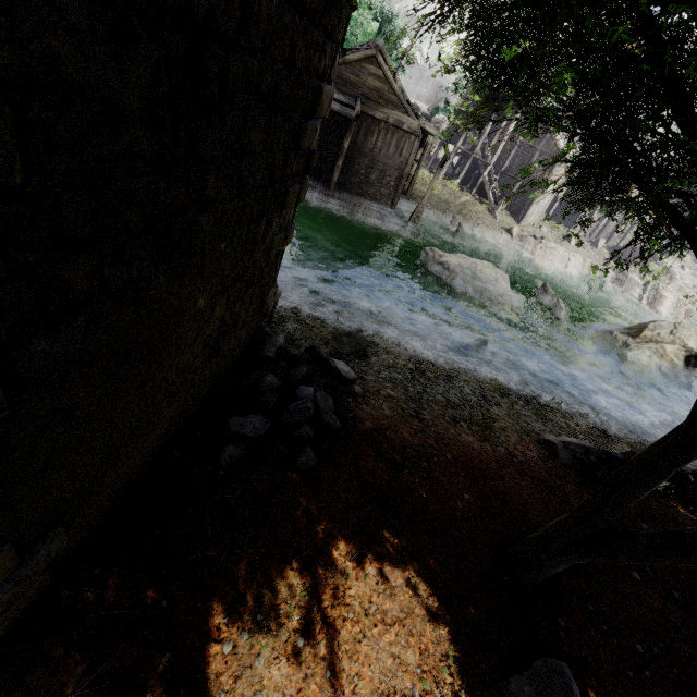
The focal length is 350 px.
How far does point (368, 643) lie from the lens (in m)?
4.11

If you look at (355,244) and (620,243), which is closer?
(355,244)

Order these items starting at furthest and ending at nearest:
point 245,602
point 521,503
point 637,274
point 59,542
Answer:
point 637,274
point 521,503
point 245,602
point 59,542

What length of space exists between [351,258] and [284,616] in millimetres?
17775

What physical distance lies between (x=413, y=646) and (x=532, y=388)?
10966 millimetres

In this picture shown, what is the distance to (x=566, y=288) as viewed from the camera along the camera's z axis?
95.8ft

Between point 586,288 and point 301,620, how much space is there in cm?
3529

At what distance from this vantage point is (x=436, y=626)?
446 cm

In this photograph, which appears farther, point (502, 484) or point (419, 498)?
point (502, 484)

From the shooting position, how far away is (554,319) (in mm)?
21531

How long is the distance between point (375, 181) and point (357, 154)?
2.30 meters

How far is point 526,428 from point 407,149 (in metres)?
23.0

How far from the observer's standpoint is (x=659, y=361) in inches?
760

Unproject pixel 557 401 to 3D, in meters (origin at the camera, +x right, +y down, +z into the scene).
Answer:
(7.64, 1.94, 12.77)

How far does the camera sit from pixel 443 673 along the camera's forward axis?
409 cm

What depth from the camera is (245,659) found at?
3664mm

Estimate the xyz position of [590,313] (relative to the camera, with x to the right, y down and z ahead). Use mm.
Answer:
(18534, -2707, 26656)

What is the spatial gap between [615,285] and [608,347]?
17.9m

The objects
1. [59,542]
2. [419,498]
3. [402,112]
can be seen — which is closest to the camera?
[59,542]

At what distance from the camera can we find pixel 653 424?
14.7 meters

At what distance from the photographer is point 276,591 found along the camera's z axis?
13.8 ft

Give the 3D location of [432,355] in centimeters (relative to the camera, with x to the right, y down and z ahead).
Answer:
(303, 25, 1252)

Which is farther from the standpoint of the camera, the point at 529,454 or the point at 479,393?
the point at 479,393
